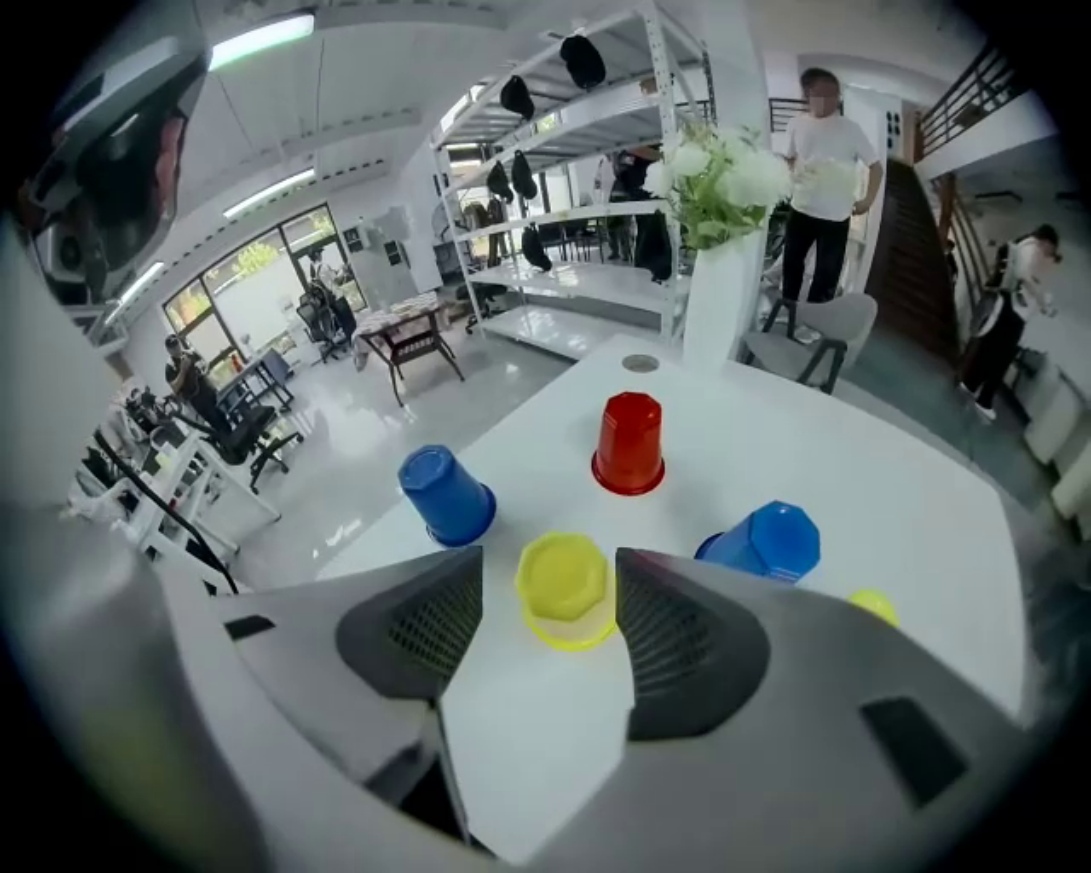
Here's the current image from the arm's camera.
will need to grip the red cup at [626, 464], how wide is it
Tell me briefly.
Answer:
The width of the red cup at [626, 464] is 5.3 centimeters.
Give me the depth of the red cup at [626, 464]. Answer in a sentence.
Answer:
The camera is separated from the red cup at [626, 464] by 21.9 centimeters.
Report the depth value at the blue cup at [456, 507]. Answer in a sentence.
Answer:
The z-distance from the camera to the blue cup at [456, 507] is 19.7 centimeters.
Please compute the straight-line distance between the red cup at [626, 464] and the blue cup at [456, 507]. Reply in plain English.
Answer:
Straight-line distance, the red cup at [626, 464] to the blue cup at [456, 507]: 14.8 centimeters.
What's the range from the camera to the untouched yellow plastic cup at [558, 560]? Answer in a sentence.
Answer:
The estimated depth of the untouched yellow plastic cup at [558, 560] from the camera is 14.2 centimeters.
